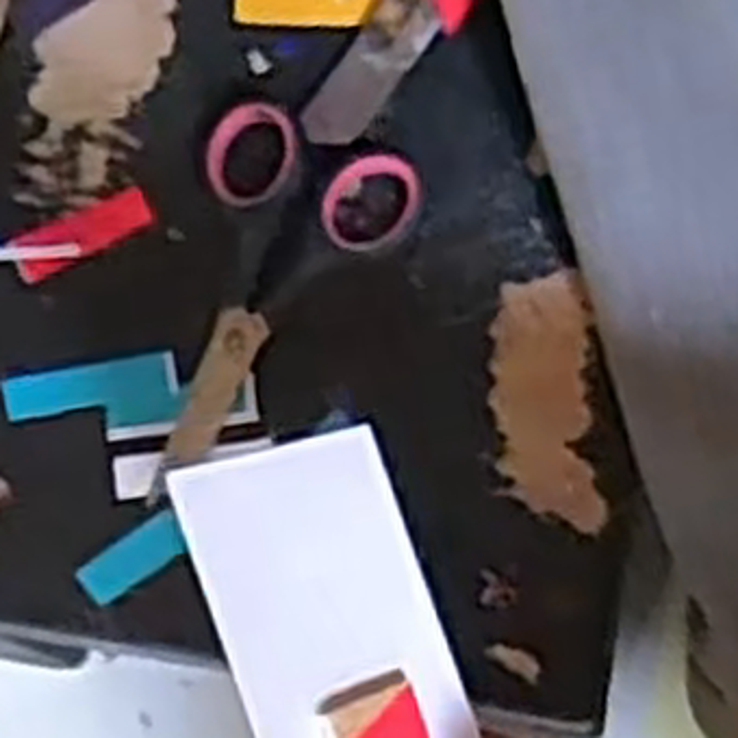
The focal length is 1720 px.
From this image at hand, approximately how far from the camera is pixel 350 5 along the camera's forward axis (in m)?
0.507

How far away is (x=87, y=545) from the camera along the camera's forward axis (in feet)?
1.543

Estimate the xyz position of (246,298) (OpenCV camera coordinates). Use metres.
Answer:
(-0.034, -0.020, 0.480)

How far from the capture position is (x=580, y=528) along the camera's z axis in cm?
46.1

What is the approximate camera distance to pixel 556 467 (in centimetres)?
46.5

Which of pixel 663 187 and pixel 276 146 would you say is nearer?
pixel 663 187

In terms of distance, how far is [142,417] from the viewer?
479 millimetres

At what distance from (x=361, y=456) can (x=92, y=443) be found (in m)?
0.196

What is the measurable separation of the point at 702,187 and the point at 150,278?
6.15 inches

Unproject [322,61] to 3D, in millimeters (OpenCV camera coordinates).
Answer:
(-13, -89, 502)

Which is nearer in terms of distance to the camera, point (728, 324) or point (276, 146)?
point (728, 324)

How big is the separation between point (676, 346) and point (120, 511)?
0.156 meters

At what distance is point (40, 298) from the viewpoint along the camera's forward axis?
49.0 cm

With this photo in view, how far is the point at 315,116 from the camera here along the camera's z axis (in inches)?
19.48

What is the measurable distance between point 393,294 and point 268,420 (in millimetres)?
50

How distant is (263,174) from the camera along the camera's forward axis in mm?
486

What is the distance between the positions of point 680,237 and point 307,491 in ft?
0.612

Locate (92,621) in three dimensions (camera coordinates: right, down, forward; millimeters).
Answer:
(-74, 68, 465)

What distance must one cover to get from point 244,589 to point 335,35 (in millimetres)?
264

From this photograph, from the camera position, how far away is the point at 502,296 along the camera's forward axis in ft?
1.576

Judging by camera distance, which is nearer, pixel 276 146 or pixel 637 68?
pixel 637 68
